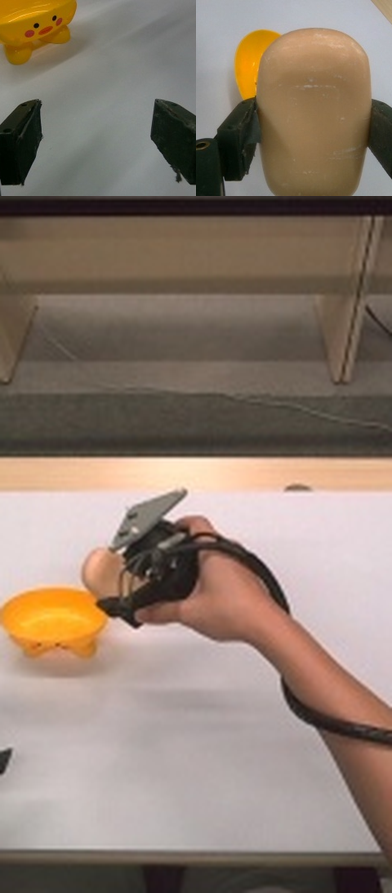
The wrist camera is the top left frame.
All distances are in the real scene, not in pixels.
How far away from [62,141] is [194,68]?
7.42 inches

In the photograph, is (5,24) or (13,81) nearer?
(5,24)

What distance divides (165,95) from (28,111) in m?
0.16

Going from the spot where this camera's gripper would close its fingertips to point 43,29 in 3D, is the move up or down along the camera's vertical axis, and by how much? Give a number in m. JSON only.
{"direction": "up", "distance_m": 0.079}

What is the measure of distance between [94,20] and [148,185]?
9.20 inches

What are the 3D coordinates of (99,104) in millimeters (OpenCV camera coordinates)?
(1, 6, 188)

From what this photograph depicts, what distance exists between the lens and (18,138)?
6.6 centimetres

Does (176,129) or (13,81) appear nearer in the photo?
(176,129)

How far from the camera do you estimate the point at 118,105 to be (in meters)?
0.19

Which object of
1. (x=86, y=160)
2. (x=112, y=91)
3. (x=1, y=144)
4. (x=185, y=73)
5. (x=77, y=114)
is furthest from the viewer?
(x=185, y=73)

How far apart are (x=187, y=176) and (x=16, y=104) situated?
15.9 centimetres

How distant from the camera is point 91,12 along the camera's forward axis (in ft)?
0.94

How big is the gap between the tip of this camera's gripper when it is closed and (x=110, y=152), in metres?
0.06

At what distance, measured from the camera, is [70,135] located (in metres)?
0.16

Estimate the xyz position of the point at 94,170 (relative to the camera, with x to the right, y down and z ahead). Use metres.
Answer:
(-0.003, 0.061, 0.149)

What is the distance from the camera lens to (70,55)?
22.5cm

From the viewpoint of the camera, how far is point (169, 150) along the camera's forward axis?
0.09 meters

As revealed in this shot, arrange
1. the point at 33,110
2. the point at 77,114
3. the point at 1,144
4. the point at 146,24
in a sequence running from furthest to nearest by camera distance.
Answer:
the point at 146,24 → the point at 77,114 → the point at 33,110 → the point at 1,144

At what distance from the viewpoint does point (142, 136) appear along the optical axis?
17.3 cm

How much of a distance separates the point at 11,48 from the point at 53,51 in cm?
5.2

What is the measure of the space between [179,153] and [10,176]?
7.2cm

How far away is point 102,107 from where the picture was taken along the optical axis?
7.33 inches

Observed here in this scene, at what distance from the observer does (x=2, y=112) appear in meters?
0.17

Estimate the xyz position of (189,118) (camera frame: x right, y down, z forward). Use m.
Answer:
(0.040, 0.009, 0.081)

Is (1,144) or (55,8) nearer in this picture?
(1,144)

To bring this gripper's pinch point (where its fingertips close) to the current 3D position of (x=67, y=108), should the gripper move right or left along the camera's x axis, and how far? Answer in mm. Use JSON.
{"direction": "left", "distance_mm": 31}

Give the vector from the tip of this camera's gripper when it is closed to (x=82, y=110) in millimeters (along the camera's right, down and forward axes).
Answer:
(-16, 5, 67)
